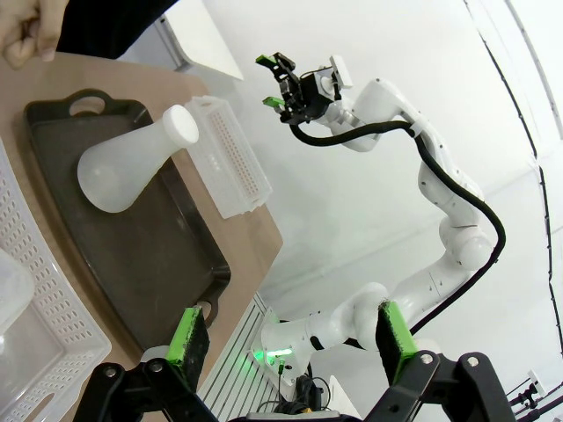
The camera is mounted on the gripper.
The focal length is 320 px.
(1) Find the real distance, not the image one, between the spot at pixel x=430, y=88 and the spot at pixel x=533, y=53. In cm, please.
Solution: 64.1 cm
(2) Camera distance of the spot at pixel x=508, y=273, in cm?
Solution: 146.7 cm
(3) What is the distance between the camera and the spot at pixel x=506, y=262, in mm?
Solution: 1450 mm
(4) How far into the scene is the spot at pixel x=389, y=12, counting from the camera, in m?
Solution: 1.157 m
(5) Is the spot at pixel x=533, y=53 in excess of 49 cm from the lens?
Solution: Yes
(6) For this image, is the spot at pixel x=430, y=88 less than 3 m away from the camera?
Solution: Yes
